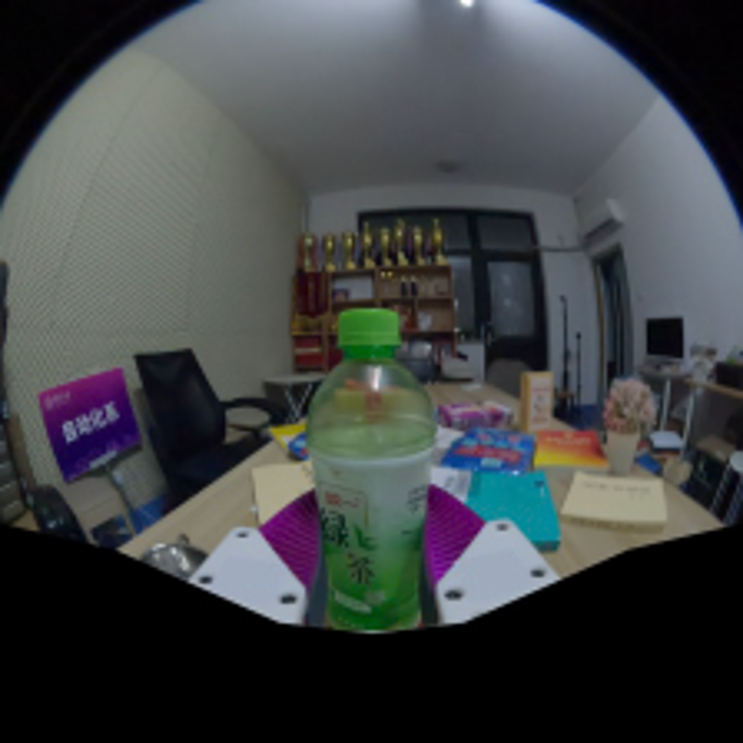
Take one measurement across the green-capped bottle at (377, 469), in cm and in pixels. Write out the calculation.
Actual size ≈ 4.3 cm
Edges: (313, 469), (429, 469)
Size in pixels = 429 − 313 = 116 px
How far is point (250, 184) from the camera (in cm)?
203.7
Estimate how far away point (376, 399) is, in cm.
9.8
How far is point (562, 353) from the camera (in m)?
3.129
